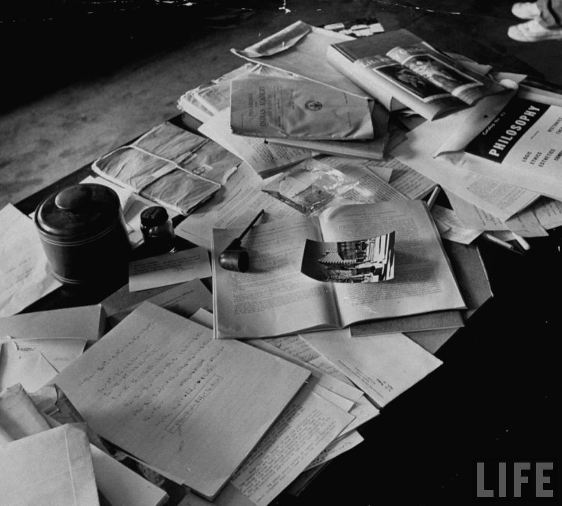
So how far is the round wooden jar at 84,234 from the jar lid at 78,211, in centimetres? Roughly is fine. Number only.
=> 3
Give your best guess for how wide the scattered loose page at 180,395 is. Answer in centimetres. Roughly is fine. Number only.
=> 18
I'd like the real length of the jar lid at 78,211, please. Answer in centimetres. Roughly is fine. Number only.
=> 11
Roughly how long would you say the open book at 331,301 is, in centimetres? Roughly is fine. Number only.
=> 31
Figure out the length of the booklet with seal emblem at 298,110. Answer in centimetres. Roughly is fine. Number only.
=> 23
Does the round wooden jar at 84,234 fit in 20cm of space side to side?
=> Yes
